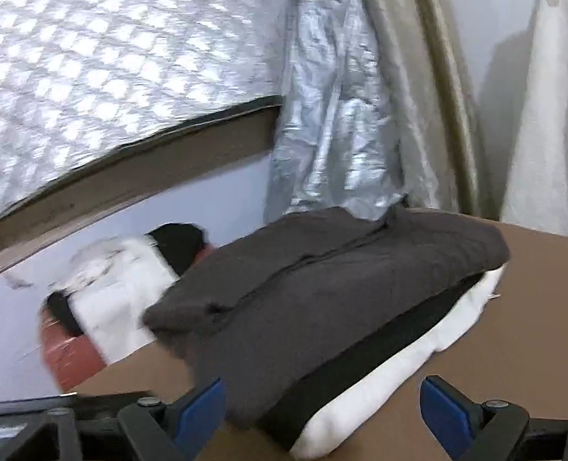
more remote of the surface at (x=63, y=197) and the surface at (x=514, y=178)	surface at (x=63, y=197)
camera range to the surface at (x=302, y=87) (centimetres)	121.0
relative depth the surface at (x=430, y=32) wrt the surface at (x=307, y=284) (centimetres)	79.4
point-to-point distance the surface at (x=302, y=87)–the surface at (x=430, y=32) (centimetres)	44.8
the surface at (x=267, y=192) observed depth (centimetres)	128.0
camera range to the surface at (x=32, y=3) (centimetres)	74.6
